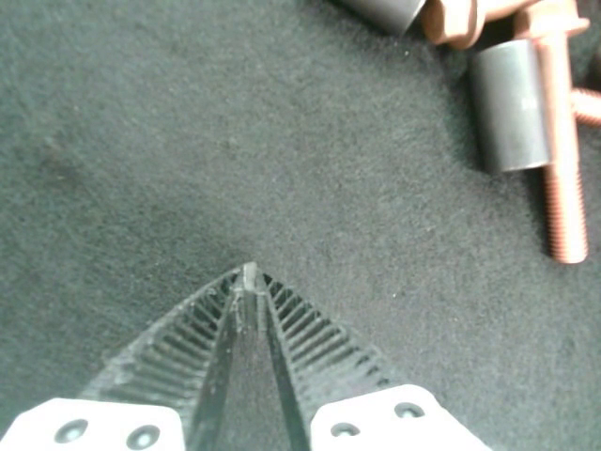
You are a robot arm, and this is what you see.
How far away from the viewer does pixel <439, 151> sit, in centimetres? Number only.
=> 12.7
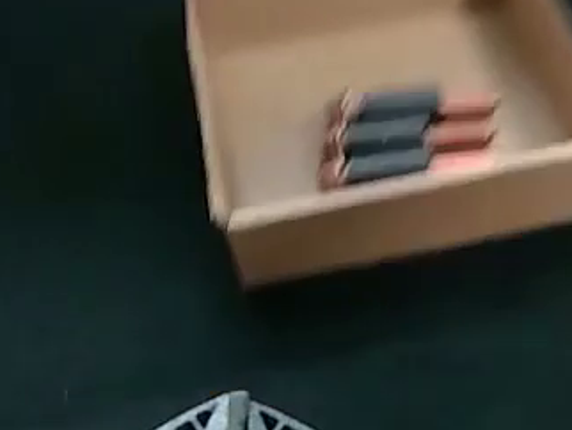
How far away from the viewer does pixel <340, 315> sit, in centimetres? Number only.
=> 28.8
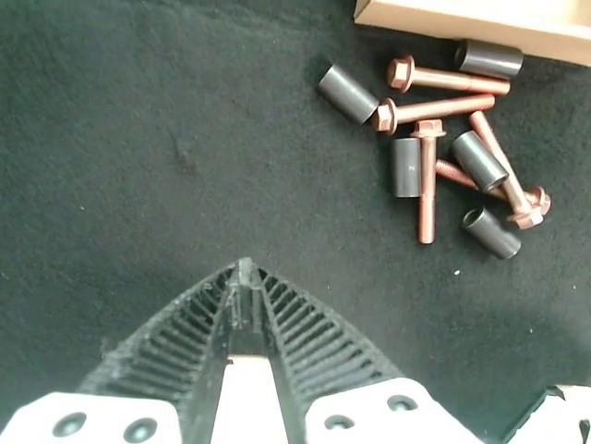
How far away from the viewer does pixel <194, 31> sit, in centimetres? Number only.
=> 23.7
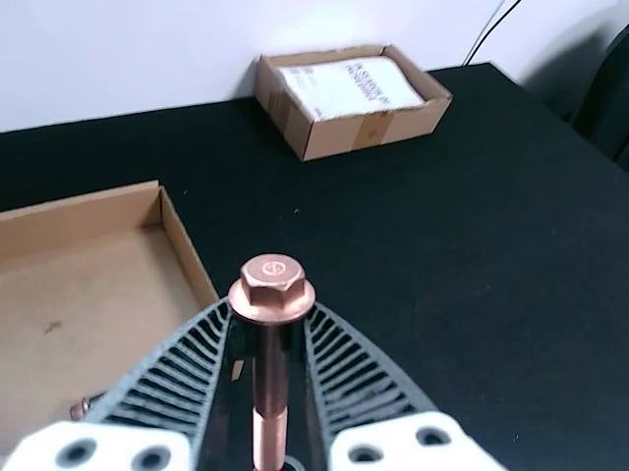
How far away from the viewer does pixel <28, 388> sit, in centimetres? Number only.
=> 26.8
